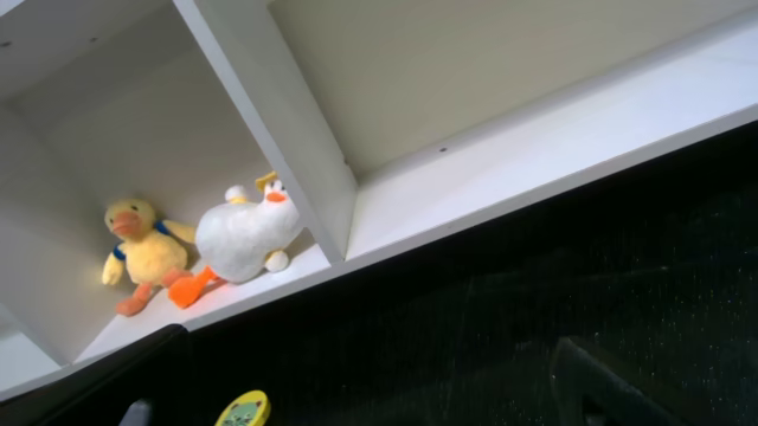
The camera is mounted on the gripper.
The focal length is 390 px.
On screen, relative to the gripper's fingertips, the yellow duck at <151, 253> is higher.
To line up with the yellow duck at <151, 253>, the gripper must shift left.
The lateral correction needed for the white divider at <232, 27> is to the left.
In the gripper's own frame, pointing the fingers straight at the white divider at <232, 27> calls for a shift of 4.4 inches left and 2.4 inches up.
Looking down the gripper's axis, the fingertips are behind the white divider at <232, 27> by 9.7 inches.
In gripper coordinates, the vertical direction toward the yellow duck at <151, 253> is down.
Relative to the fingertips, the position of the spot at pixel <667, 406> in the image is lower.
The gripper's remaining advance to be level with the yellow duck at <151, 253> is 11.5 inches.
